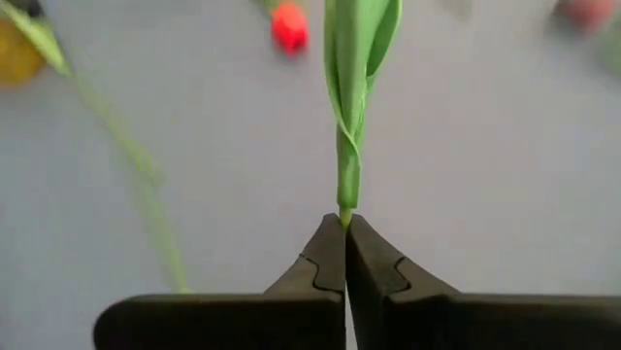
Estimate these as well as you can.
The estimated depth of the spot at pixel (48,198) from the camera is 29.6 cm.
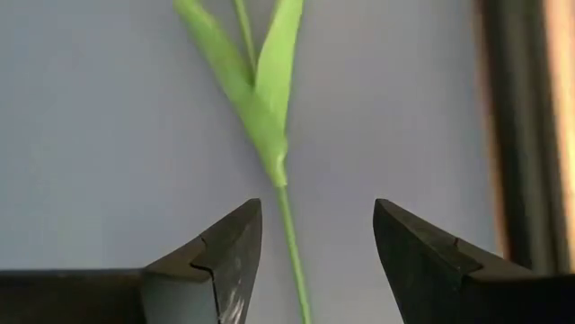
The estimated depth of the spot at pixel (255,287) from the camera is 17.0 cm.
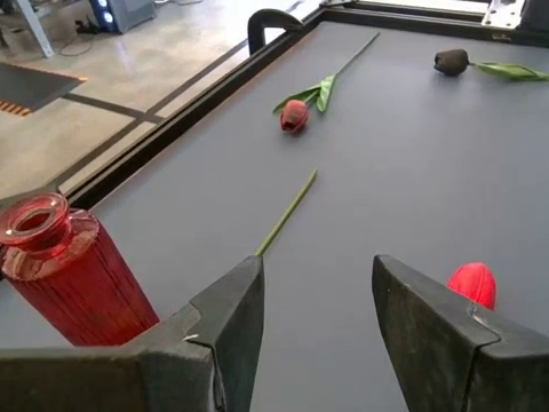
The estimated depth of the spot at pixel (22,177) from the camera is 183.1 cm.
